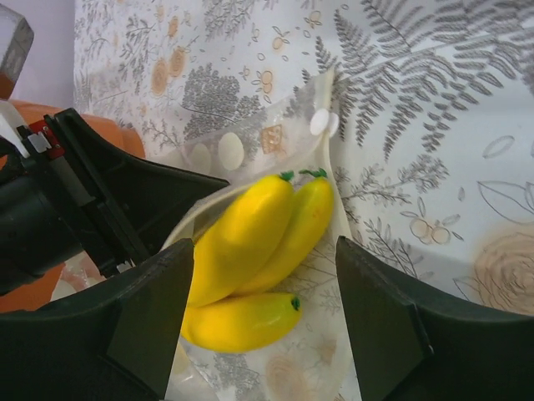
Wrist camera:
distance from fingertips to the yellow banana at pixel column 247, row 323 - 56 mm.
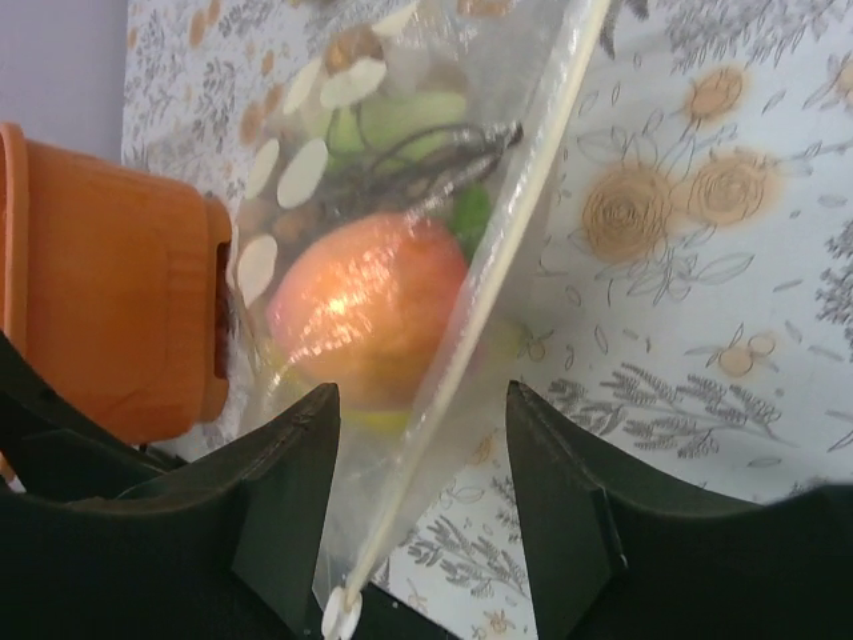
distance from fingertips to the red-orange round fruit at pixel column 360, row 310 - 35 mm.
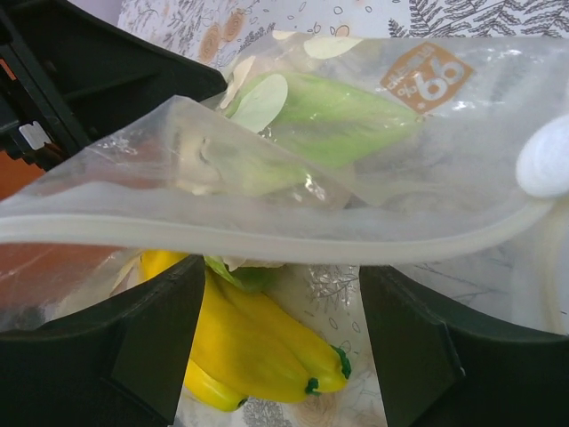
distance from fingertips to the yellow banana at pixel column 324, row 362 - 59 mm.
